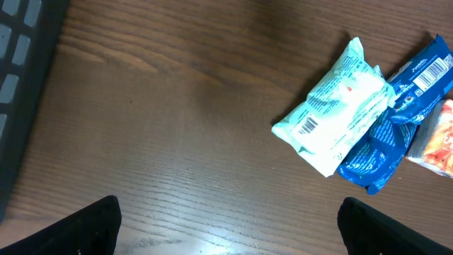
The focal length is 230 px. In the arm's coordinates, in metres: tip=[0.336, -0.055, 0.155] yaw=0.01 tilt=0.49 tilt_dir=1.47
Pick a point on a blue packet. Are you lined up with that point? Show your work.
Blue packet: at (422, 81)
Spot straight below the gripper: (218, 162)
Offset right in the image ≈ 0.212 m
Offset up in the image ≈ 0.089 m
Image right, in the arm's axes = (cos(yaw), sin(yaw)) = (cos(0.01), sin(0.01)) = (1.000, 0.010)
Image up, in the arm's axes = (-sin(yaw), cos(yaw)) = (-0.010, 1.000)
Move = offset right · image right + offset up · image up = 0.212 · (1.000, 0.010) + 0.089 · (-0.010, 1.000) = (0.211, 0.091) m
New position = tip + move = (0.336, -0.055) + (0.211, 0.091) = (0.547, 0.036) m
Distance to move = √(0.211² + 0.091²) = 0.230 m
Lined up (within 0.02 m)? 0.230 ≥ 0.02, so no
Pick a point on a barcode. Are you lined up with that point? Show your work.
Barcode: at (437, 68)
Spot straight below the gripper: (218, 162)
Offset right in the image ≈ 0.228 m
Offset up in the image ≈ 0.103 m
Image right, in the arm's axes = (cos(yaw), sin(yaw)) = (cos(0.01), sin(0.01)) = (1.000, 0.010)
Image up, in the arm's axes = (-sin(yaw), cos(yaw)) = (-0.010, 1.000)
Move = offset right · image right + offset up · image up = 0.228 · (1.000, 0.010) + 0.103 · (-0.010, 1.000) = (0.227, 0.105) m
New position = tip + move = (0.336, -0.055) + (0.227, 0.105) = (0.563, 0.050) m
Distance to move = √(0.227² + 0.105²) = 0.250 m
Lined up (within 0.02 m)? 0.250 ≥ 0.02, so no
